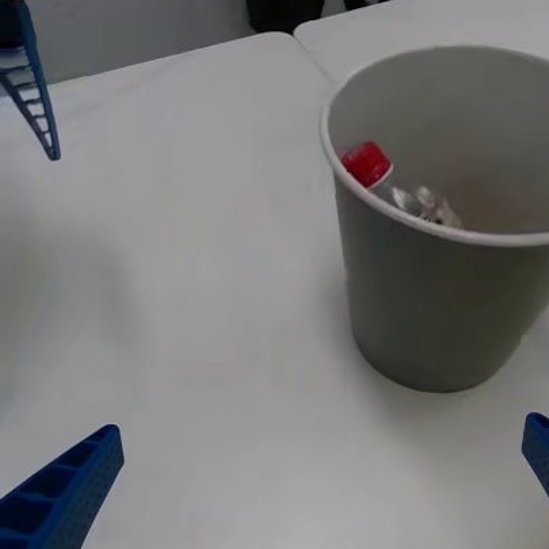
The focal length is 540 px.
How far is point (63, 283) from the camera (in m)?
0.544
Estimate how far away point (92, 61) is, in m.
1.379
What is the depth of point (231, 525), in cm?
40.1
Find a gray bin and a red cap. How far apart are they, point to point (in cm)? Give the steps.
Gray bin: at (532, 167), depth ≈ 43.8 cm
Red cap: at (369, 164), depth ≈ 38.8 cm
Difference in the image plane ≈ 14.0 cm
Depth difference = 43.8 - 38.8 = 5.0 cm
Straight-line distance = √(difference in the image plane² + depth difference²) = √(14.0² + 5.0²) = 14.9 cm
